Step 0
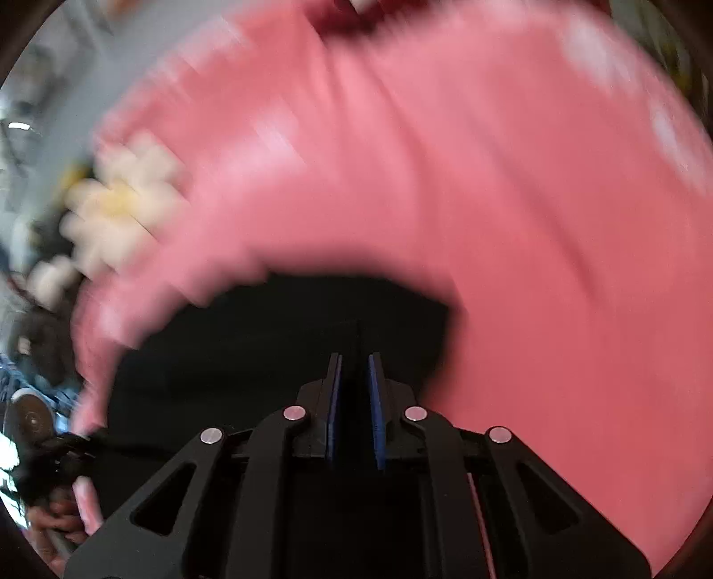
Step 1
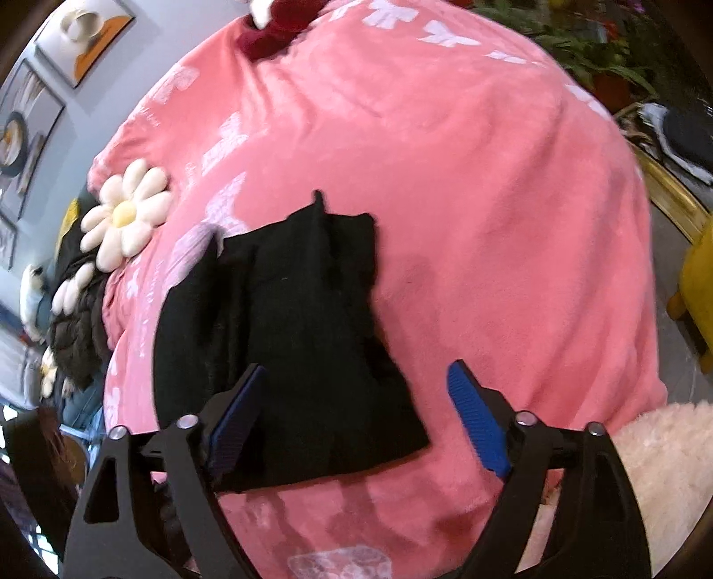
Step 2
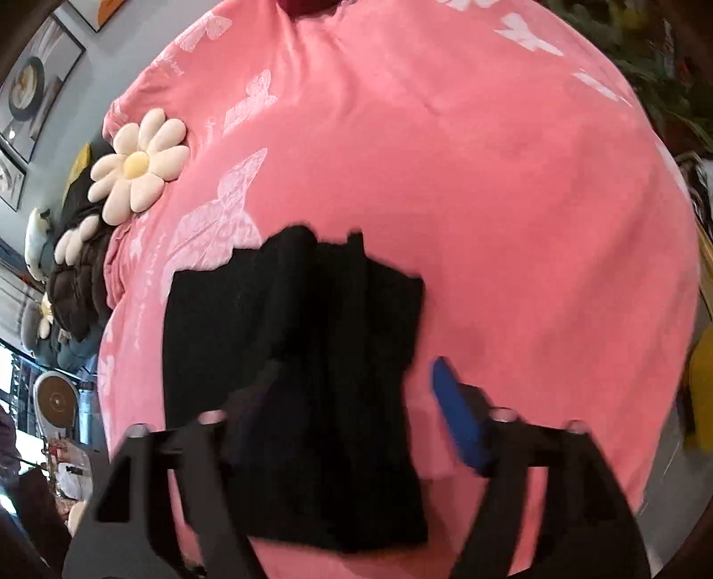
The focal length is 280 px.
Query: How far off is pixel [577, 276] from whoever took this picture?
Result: 14.8 cm
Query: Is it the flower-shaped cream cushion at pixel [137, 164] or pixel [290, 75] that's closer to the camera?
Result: Pixel [290, 75]
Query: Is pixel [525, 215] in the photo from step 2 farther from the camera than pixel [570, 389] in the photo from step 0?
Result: Yes
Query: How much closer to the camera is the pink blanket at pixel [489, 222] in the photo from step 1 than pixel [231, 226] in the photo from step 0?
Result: 18.0 cm
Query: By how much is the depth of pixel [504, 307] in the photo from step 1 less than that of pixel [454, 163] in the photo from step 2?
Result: 6.9 cm
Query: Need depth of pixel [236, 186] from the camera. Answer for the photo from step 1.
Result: 45.4 cm
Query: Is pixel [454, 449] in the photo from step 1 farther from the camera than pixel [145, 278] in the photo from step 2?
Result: No
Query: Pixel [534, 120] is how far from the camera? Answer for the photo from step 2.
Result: 19.3 cm
